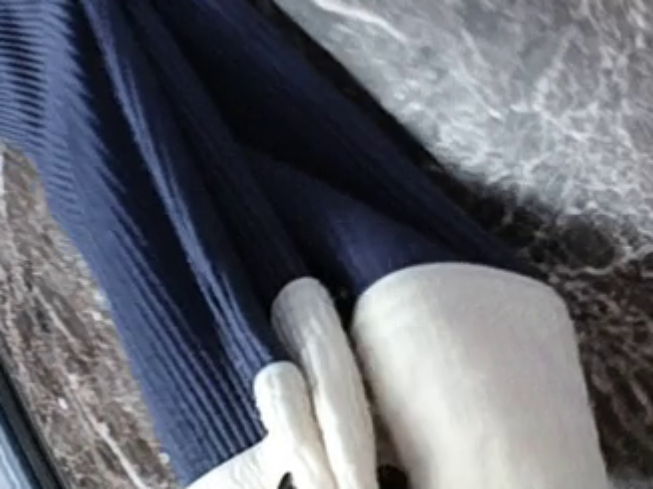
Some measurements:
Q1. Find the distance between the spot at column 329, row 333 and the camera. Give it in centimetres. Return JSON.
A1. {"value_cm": 8.6}

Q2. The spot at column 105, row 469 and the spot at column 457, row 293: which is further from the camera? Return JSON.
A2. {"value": "spot at column 105, row 469"}

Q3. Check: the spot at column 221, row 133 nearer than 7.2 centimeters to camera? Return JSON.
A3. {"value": false}

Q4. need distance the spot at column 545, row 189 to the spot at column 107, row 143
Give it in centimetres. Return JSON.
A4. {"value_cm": 7.7}

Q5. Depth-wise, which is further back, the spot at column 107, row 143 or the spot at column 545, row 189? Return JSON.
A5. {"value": "spot at column 107, row 143"}

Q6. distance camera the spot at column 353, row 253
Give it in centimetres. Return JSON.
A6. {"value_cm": 9.1}

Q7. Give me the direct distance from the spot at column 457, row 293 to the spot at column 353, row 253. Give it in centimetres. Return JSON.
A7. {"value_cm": 1.6}

